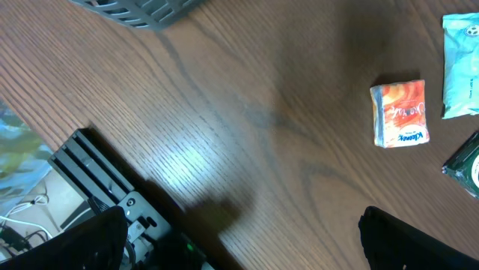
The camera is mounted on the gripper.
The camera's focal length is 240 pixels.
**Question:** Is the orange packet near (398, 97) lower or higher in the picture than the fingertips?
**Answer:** Higher

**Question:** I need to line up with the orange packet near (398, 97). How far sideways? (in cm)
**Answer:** Right: 17.5 cm

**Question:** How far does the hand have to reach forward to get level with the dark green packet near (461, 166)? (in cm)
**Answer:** 17.1 cm

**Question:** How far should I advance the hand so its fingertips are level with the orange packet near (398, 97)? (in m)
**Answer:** 0.190 m

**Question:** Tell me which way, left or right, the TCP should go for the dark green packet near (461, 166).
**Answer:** Right

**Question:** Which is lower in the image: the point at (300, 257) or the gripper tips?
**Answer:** The point at (300, 257)

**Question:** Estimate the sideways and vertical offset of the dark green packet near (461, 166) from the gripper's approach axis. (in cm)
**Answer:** Right: 26.2 cm; down: 8.7 cm

